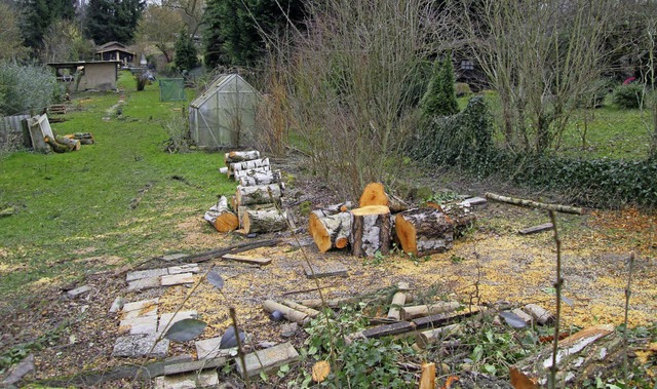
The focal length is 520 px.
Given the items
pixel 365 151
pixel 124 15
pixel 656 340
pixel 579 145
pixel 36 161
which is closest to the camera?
pixel 656 340

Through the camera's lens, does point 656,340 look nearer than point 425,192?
Yes

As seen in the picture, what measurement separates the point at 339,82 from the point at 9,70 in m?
14.4

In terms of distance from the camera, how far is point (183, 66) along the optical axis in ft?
118

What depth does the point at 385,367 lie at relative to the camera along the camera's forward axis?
3471 mm

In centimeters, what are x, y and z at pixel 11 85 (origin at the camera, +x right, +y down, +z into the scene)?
(-1111, -382, 1830)

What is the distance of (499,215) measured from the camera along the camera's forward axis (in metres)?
8.32

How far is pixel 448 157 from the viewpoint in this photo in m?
11.9

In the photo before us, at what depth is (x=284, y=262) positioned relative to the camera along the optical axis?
21.4 feet

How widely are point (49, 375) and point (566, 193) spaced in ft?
26.2

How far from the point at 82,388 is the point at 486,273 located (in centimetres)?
401

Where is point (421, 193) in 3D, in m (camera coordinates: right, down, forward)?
(1.57, -0.02, 8.79)

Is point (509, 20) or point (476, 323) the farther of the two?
point (509, 20)

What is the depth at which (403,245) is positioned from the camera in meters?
6.62

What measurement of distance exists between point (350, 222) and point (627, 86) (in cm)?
1335

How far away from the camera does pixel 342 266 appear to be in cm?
612

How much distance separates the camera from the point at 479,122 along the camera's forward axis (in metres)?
11.0

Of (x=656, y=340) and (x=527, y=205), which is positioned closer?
(x=656, y=340)

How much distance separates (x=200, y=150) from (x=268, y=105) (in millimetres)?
3930

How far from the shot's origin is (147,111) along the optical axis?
26.0 m

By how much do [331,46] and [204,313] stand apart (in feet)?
22.1

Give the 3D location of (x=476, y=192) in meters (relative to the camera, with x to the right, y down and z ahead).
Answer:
(2.81, -0.04, 9.88)

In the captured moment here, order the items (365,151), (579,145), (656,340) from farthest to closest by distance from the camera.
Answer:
(579,145) → (365,151) → (656,340)
